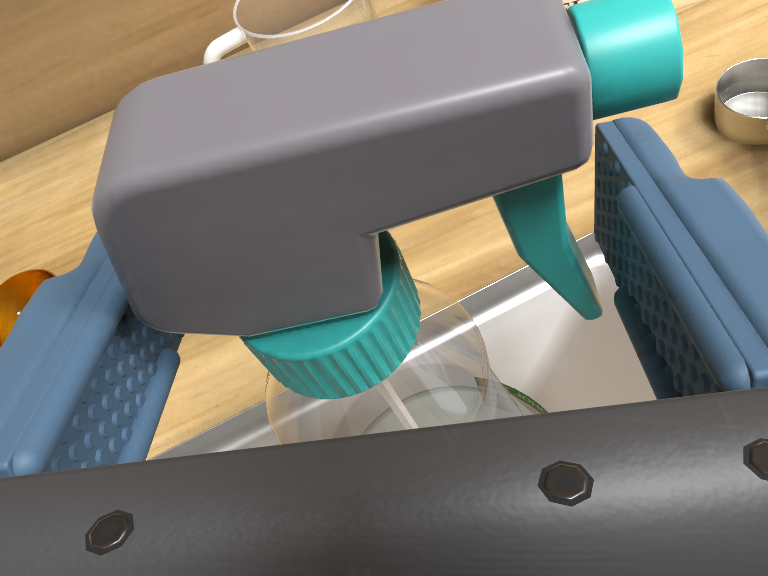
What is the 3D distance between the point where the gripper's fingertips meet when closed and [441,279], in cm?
21.9

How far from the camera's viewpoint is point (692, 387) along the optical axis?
102mm

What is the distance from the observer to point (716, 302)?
0.090 meters

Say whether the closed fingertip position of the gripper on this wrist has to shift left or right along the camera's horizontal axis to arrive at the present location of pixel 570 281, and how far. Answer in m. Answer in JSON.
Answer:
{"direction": "right", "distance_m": 0.036}

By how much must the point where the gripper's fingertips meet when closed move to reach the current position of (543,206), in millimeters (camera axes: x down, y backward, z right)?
(4, 44, 27)

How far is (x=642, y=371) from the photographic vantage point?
1.012 feet

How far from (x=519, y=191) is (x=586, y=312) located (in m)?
0.041

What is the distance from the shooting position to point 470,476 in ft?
0.205

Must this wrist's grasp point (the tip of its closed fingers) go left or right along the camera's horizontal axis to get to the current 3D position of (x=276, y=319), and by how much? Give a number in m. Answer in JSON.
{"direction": "left", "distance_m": 0.018}

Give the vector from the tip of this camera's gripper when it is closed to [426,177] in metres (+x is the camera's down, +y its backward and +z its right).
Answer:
(0.001, 0.059, 0.007)

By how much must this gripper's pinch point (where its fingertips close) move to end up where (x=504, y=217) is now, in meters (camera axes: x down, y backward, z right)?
(0.005, 0.042, 0.021)

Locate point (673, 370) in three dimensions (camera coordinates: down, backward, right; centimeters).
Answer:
(1.3, -11.0, 4.7)

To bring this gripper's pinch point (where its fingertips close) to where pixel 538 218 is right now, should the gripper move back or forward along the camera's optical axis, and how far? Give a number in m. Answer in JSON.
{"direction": "back", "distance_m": 0.041}

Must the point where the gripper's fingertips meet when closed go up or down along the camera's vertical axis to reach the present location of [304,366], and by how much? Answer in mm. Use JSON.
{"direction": "down", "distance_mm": 31}

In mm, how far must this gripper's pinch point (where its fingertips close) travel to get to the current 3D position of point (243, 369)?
240

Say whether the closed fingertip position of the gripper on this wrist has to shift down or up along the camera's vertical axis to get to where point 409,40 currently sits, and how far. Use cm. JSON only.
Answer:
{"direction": "up", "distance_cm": 1.7}

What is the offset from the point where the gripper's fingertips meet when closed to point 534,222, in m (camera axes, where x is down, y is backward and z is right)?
(0.006, 0.041, 0.026)

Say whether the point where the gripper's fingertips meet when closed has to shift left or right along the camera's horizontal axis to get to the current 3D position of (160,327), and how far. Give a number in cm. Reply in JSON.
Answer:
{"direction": "left", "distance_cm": 3.9}
